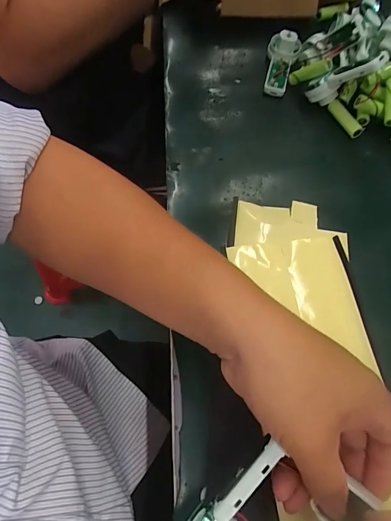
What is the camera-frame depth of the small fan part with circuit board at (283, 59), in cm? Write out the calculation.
Edge pixels: (291, 30), (266, 95)
Real size parallel to the image plane ≈ 8.2 cm
Apparent size = √((291 - 266)² + (95 - 30)²) = 70 px
Focal length ≈ 360 px
Distance = focal length × real size / apparent size = 360 × 8.2 / 70 = 42.2 cm
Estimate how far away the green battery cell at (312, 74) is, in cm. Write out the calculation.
Edge pixels: (288, 80), (331, 64)
Real size parallel to the image plane ≈ 5.3 cm
Apparent size = √((331 - 288)² + (80 - 64)²) = 46 px
Distance = focal length × real size / apparent size = 360 × 5.3 / 46 = 41.5 cm
